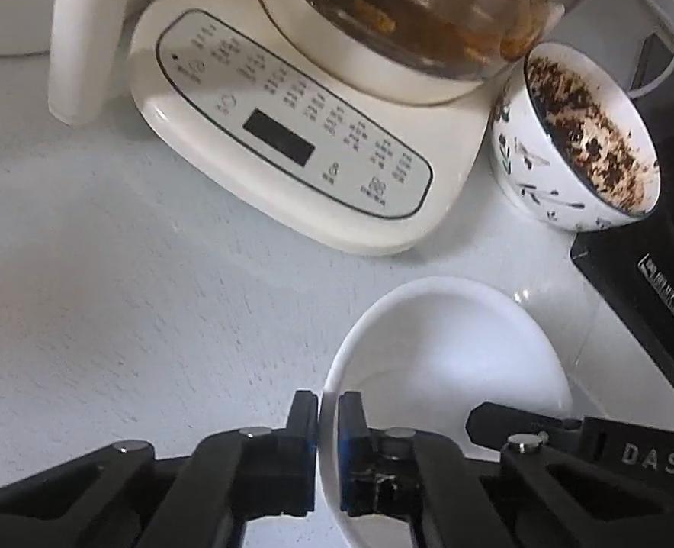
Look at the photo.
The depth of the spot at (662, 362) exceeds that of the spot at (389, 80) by 107 mm.
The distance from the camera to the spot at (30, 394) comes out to 190 mm.
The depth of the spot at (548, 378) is 198 mm.
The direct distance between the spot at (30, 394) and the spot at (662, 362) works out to 395 mm.
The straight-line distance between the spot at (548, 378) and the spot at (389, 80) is 152 mm.
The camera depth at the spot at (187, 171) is 254 mm.
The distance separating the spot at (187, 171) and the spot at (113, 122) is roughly 43 mm.
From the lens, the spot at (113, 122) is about 244 mm away.
